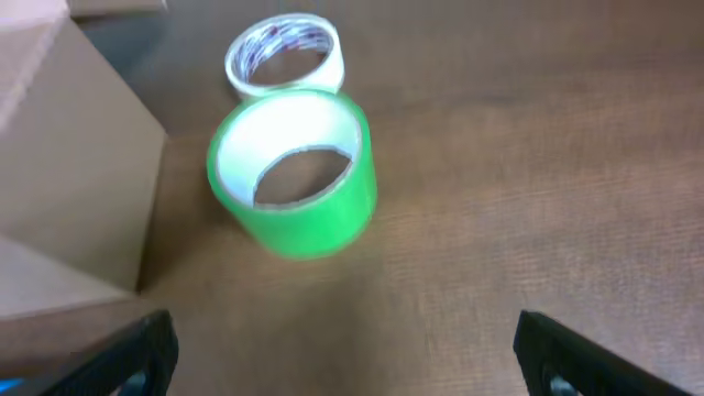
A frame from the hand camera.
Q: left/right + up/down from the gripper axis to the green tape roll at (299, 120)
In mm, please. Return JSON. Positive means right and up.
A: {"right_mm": -33, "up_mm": 20}
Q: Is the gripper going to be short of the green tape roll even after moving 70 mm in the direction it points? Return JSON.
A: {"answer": true}
